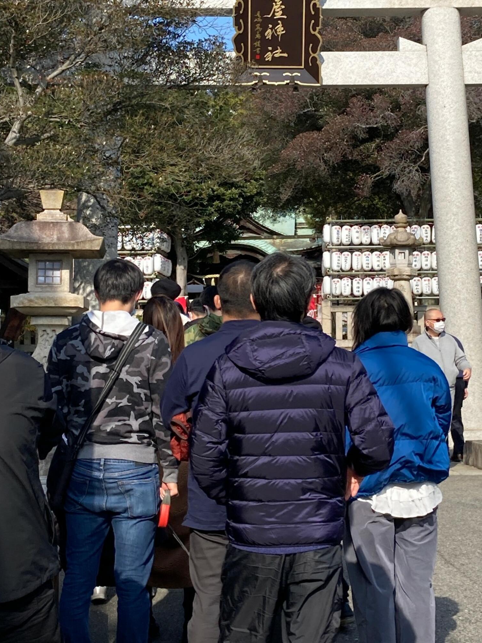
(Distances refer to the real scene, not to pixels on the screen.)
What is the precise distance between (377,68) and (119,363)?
11.4 metres

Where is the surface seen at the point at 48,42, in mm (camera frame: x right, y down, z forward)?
(-2632, -3816, 12033)

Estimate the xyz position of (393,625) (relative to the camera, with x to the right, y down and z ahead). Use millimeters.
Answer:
(597, 1189, 3494)

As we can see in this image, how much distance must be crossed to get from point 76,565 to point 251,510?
1160mm

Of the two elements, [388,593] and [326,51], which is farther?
[326,51]

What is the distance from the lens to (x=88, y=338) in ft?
11.4

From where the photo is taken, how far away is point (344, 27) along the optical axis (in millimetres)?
24980

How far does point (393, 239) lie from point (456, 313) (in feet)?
7.32

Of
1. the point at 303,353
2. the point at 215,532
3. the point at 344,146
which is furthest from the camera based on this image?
the point at 344,146

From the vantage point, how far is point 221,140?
13.1 meters

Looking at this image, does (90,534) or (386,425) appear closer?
(386,425)

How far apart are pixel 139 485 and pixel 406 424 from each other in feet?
3.49

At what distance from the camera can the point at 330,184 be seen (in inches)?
1010

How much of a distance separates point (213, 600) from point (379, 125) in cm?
2152

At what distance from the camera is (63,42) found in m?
12.2

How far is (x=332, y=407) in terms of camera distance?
264 centimetres

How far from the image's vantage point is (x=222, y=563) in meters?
3.09

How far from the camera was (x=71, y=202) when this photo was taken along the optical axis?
19030 mm

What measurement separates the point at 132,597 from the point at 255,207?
80.0 feet

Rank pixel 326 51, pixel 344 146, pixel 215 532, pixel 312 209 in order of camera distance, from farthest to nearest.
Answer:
pixel 312 209, pixel 344 146, pixel 326 51, pixel 215 532

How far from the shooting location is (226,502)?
8.93 feet

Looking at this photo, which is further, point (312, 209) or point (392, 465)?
point (312, 209)

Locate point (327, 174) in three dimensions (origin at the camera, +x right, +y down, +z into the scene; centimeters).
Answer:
(243, -412, 2452)
